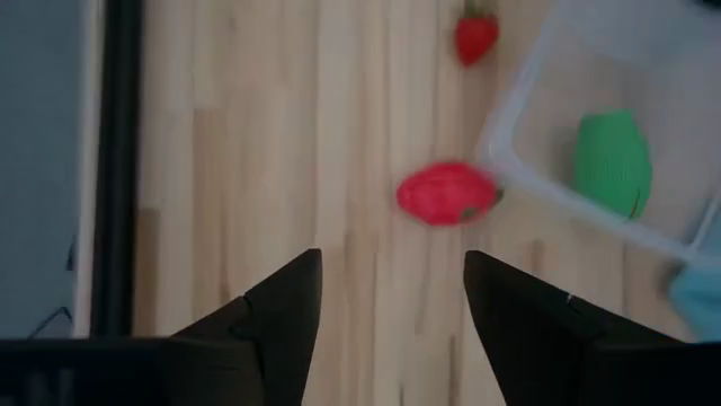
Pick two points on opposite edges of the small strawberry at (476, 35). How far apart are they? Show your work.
Physical size ≈ 3.1 cm
Endpoints: (456, 28), (494, 42)
Apparent size = sqrt((494 - 456)^2 + (42 - 28)^2) = 40 px
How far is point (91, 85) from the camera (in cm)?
25.2
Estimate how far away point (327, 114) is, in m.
0.27
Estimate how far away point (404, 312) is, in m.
0.27
